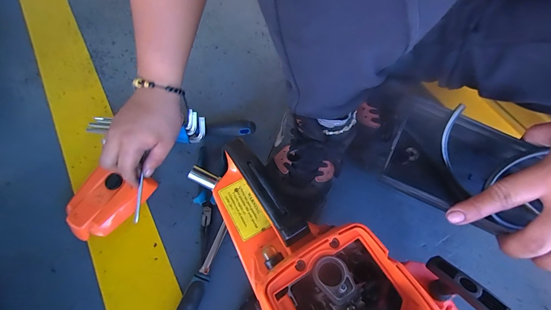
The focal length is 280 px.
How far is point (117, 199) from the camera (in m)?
0.429
